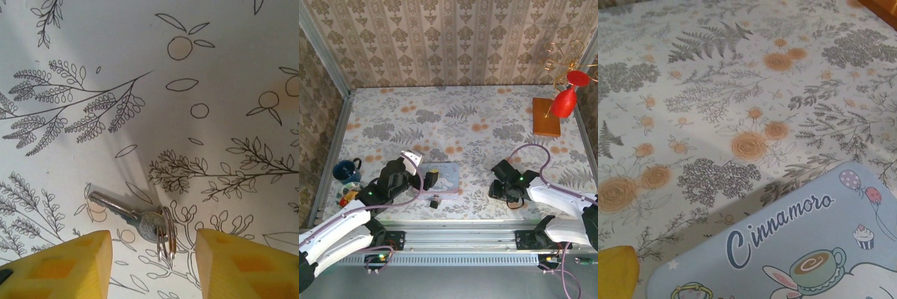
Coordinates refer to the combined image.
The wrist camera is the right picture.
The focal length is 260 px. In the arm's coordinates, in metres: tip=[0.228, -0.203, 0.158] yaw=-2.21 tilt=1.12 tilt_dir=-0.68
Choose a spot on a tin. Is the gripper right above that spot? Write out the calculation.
Tin: at (814, 235)
Where the gripper would land: (757, 295)
Offset right in the image ≈ 0.036 m
Offset up in the image ≈ 0.035 m
Image right, in the arm's axes = (cos(yaw), sin(yaw)) = (cos(-2.21), sin(-2.21)) = (-0.597, -0.803)
Image up, in the arm's axes = (-sin(yaw), cos(yaw)) = (0.803, -0.597)
Move = offset right × image right + offset up × image up = 0.036 × (-0.597, -0.803) + 0.035 × (0.803, -0.597) = (0.007, -0.050) m
New position = tip + move = (0.228, -0.203) + (0.007, -0.050) = (0.235, -0.253) m
Distance to move = √(0.007² + (-0.050)²) = 0.050 m
Lined up (within 0.02 m)? 0.050 ≥ 0.02, so no
